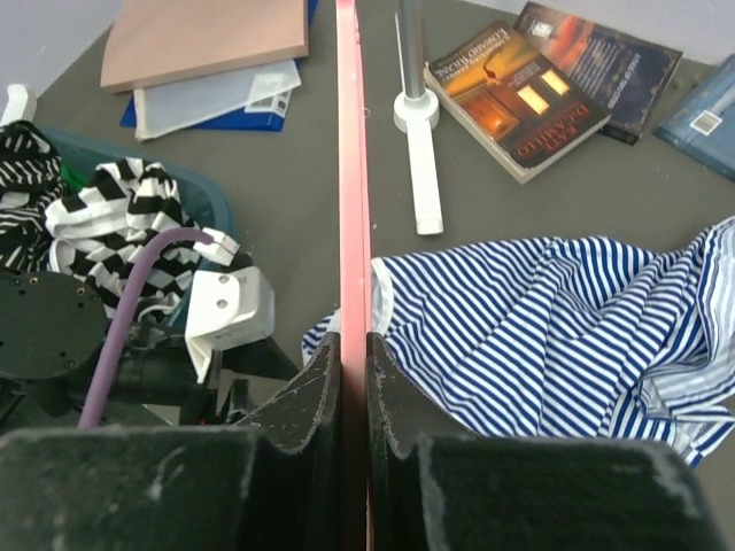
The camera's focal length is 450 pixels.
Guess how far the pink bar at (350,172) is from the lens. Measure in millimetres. Estimated at 134 millimetres.
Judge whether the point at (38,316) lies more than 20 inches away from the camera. Nope.
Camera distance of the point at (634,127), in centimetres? Looks like 52.7 centimetres.
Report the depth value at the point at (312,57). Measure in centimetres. Somewhere near 65.6 centimetres.
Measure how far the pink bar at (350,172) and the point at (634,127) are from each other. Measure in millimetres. It comes to 528 millimetres.
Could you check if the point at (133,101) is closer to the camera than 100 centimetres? Yep.
